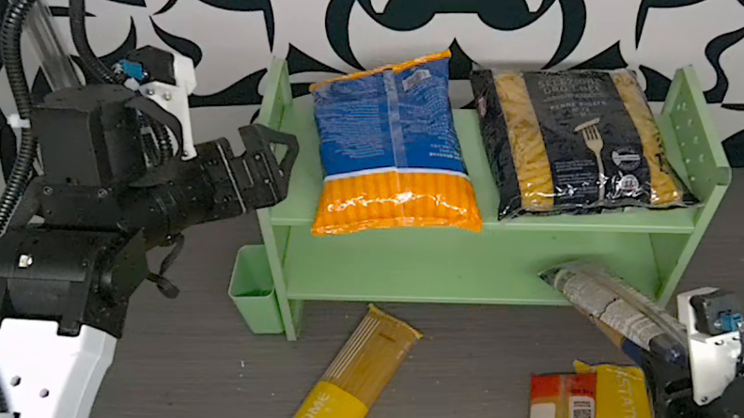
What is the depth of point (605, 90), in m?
0.883
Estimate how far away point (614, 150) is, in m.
0.789
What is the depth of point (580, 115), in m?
0.833
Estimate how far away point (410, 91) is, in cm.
87.8
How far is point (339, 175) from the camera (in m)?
0.782
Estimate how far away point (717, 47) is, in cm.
109.1
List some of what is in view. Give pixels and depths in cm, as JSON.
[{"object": "black penne pasta bag", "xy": [562, 140], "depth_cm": 80.9}, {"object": "small green bin", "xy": [258, 300], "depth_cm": 95.2}]
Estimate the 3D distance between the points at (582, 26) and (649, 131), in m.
0.314
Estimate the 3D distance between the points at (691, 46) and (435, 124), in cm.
51.3
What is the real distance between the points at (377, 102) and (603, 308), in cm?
35.1
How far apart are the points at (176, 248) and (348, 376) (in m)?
0.417
